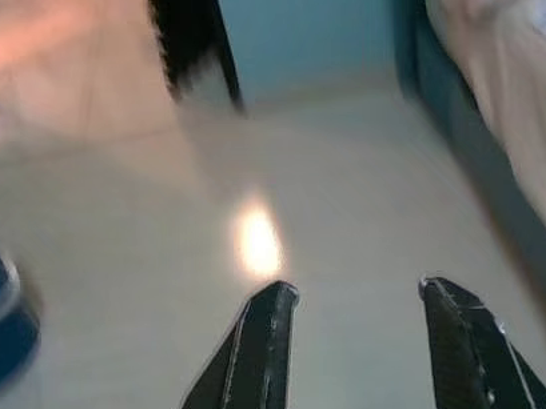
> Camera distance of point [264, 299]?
Estimated at 9.9 centimeters.
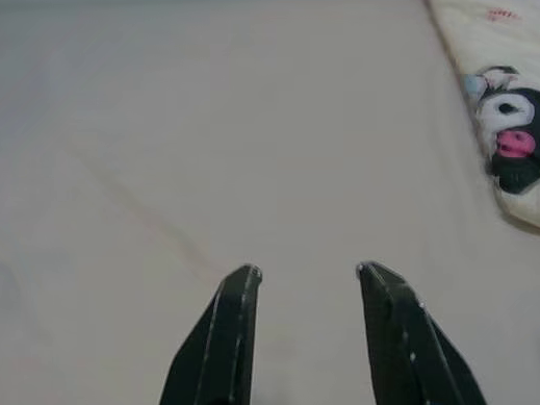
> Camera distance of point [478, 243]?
Estimated at 47.8 centimeters.
